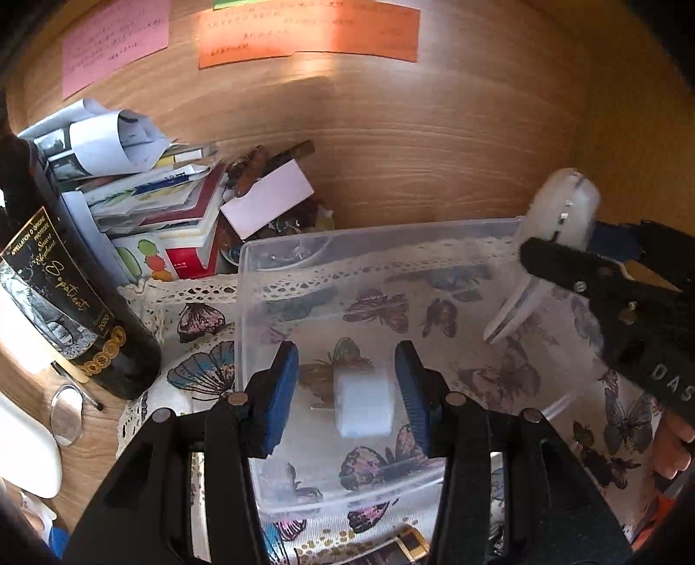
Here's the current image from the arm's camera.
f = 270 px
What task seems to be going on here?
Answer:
Grippers seem to be handling small white items in or around a clear plastic box.
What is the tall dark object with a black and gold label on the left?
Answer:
It is a bottle that looks like a wine bottle.
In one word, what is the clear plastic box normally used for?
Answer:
Storage
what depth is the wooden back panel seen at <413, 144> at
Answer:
25.7 cm
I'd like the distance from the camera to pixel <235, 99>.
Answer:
18.8 cm
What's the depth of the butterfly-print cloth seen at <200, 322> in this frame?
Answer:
18.9 cm
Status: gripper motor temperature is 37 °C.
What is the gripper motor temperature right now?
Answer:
The gripper motor temperature is 37 °C.
